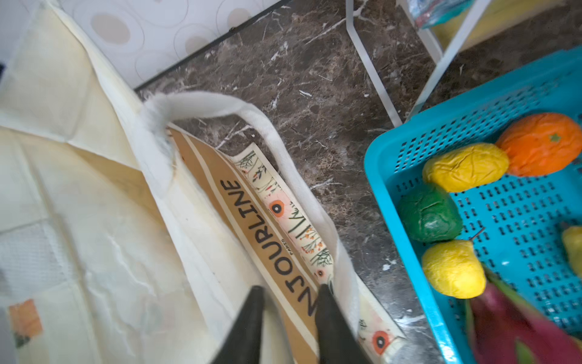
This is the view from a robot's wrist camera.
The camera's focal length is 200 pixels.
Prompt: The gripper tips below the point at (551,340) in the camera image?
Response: no

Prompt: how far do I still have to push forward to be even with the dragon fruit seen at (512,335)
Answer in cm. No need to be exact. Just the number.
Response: 5

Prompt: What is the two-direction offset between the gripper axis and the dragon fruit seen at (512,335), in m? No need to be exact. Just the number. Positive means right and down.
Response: [0.22, 0.13]

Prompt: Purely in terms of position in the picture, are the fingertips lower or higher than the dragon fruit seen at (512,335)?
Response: higher

